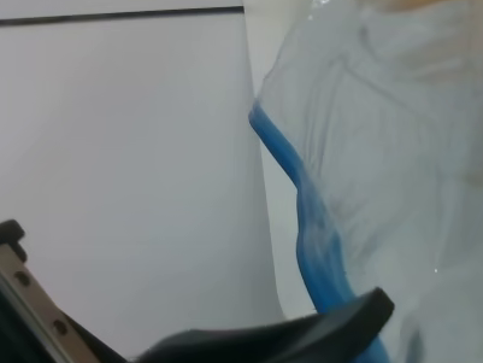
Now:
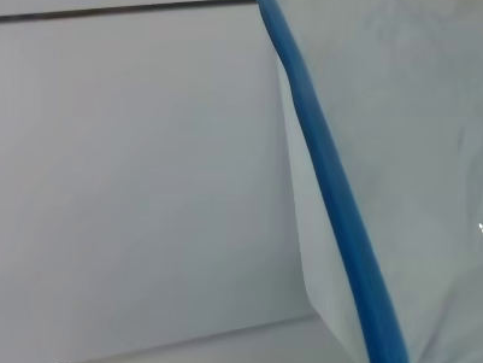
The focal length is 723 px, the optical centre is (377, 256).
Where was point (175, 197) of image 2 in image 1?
[147, 204]
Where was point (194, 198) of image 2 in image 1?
[166, 206]
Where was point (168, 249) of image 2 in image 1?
[139, 257]
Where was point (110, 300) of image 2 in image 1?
[79, 309]
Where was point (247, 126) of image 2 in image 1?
[221, 134]
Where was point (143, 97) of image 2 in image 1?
[116, 104]
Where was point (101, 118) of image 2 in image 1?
[72, 125]
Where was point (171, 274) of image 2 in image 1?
[142, 282]
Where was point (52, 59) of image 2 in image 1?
[23, 65]
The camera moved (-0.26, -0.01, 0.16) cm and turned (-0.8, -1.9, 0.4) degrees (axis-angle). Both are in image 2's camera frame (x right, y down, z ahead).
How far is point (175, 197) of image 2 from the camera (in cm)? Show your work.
Same point in image 1: (147, 204)
Lens distortion: small
Corrected for the turn = (147, 204) rotated by (0.8, 1.9, -0.4) degrees = (173, 196)
Parallax in x = 173 - 175 = -2 px, too small to triangulate
Estimated depth ~ 76.6 cm
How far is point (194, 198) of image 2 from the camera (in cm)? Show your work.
Same point in image 1: (166, 206)
Lens distortion: small
Corrected for the turn = (166, 206) rotated by (0.8, 1.9, -0.4) degrees = (191, 198)
Parallax in x = 191 - 194 = -3 px, too small to triangulate
Estimated depth ~ 77.3 cm
